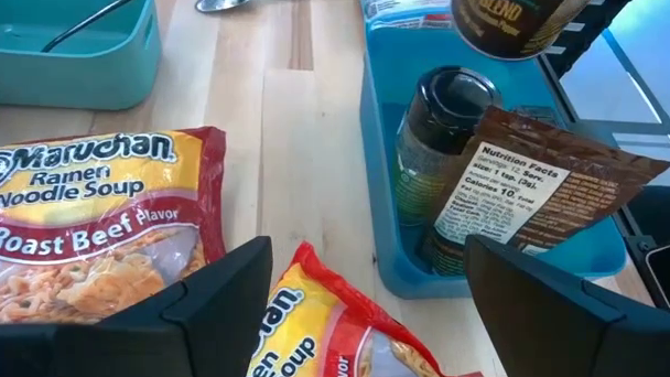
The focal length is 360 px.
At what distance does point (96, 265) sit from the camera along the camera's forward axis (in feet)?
0.549

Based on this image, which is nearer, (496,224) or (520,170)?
(520,170)

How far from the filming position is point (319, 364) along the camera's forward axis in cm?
16.3

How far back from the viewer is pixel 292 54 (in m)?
0.328

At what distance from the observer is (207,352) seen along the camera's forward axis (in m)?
0.065

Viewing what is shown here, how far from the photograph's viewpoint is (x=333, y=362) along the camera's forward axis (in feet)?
0.542

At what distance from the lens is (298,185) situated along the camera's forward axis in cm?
25.9

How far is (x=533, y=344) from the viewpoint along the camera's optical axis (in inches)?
2.95

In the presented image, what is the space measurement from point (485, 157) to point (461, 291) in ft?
0.269

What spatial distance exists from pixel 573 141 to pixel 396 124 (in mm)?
159

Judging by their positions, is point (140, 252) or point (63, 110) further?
point (63, 110)

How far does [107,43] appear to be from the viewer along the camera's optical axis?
30.2 cm

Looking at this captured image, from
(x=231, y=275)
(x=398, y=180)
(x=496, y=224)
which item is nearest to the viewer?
(x=231, y=275)

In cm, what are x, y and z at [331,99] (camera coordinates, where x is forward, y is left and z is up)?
(30.6, 0.3, 7.6)

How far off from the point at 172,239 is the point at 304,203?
93 mm

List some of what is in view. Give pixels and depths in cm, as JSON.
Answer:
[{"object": "dark bottle", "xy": [441, 138], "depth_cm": 17.7}, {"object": "ramen pack", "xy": [339, 341], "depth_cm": 17.3}, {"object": "brown packet", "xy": [536, 192], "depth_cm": 16.6}]

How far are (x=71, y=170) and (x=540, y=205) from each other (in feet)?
0.770

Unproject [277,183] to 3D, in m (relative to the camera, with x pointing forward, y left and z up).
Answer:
(0.257, 0.041, 0.004)
